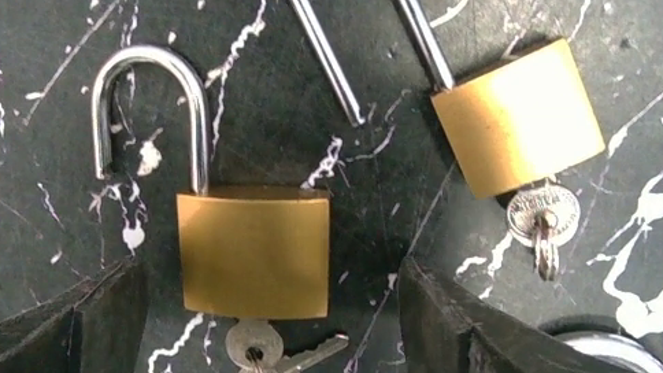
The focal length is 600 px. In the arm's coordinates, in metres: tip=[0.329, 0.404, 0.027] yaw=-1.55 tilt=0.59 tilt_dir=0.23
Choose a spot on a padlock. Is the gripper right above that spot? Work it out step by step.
Padlock: pixel (254, 228)
Where the gripper would land: (269, 271)
Offset right in the image ≈ -0.003 m
Offset up in the image ≈ 0.014 m
Image right, in the arm's axes = (cos(yaw), sin(yaw)) = (cos(-1.55), sin(-1.55)) = (0.021, -1.000)
Image up, in the arm's axes = (-sin(yaw), cos(yaw)) = (1.000, 0.021)
Move = offset right · image right + offset up · image up = -0.003 · (0.021, -1.000) + 0.014 · (1.000, 0.021) = (0.014, 0.003) m
Target = tip + move = (0.329, 0.404) + (0.014, 0.003) = (0.343, 0.407) m
Distance to move = √(0.014² + 0.003²) = 0.014 m
Lined up (within 0.02 m)? 0.014 < 0.02, so yes
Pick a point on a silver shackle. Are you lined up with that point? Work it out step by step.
Silver shackle: pixel (140, 54)
Where the gripper would land: (269, 271)
Offset right in the image ≈ -0.030 m
Offset up in the image ≈ 0.053 m
Image right, in the arm's axes = (cos(yaw), sin(yaw)) = (cos(-1.55), sin(-1.55)) = (0.021, -1.000)
Image up, in the arm's axes = (-sin(yaw), cos(yaw)) = (1.000, 0.021)
Move = offset right · image right + offset up · image up = -0.030 · (0.021, -1.000) + 0.053 · (1.000, 0.021) = (0.052, 0.031) m
Target = tip + move = (0.329, 0.404) + (0.052, 0.031) = (0.381, 0.435) m
Distance to move = √(0.052² + 0.031²) = 0.061 m
Lined up (within 0.02 m)? 0.061 ≥ 0.02, so no
